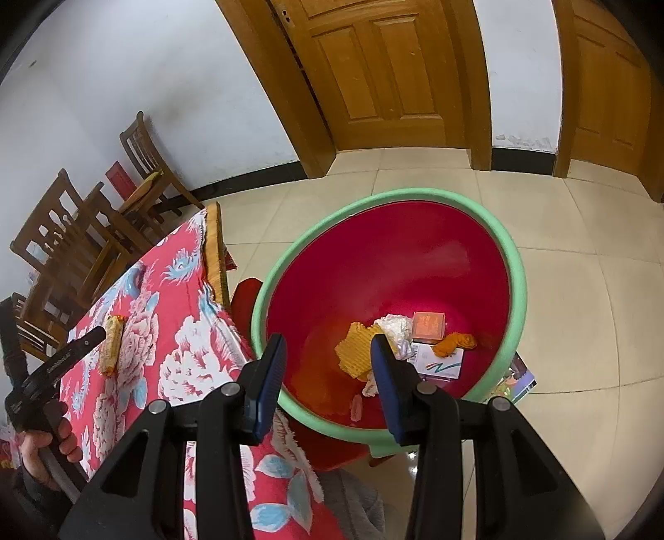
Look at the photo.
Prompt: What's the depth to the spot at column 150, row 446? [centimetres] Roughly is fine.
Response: The camera is 4 centimetres from the spot at column 150, row 446.

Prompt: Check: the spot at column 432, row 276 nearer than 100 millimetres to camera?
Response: Nope.

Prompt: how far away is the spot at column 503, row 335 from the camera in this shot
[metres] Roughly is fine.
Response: The depth is 0.15 metres.

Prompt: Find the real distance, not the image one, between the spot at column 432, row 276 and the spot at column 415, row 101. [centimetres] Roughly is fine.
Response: ~115 centimetres

